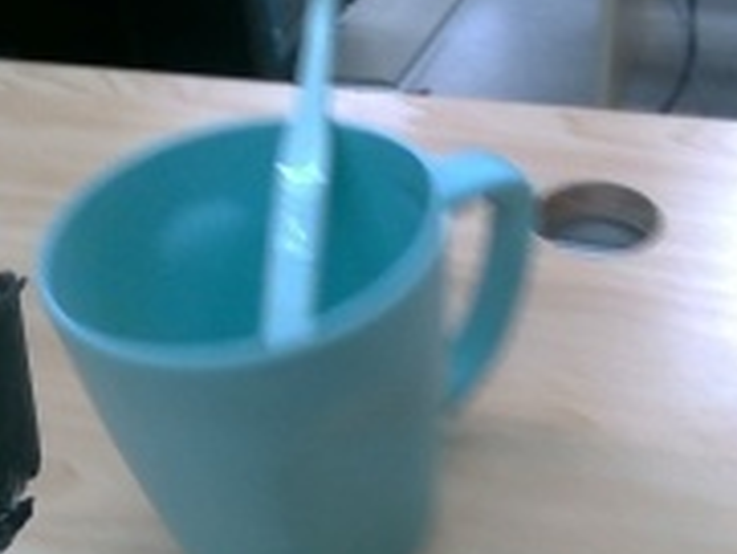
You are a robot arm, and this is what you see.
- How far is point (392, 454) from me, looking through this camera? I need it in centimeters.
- 19.6 cm
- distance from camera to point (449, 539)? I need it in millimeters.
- 238 mm
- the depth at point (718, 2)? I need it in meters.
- 2.016 m
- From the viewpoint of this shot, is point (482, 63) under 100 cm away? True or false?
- false
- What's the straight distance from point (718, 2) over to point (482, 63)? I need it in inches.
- 23.7 in
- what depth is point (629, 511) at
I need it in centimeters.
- 23.9 cm
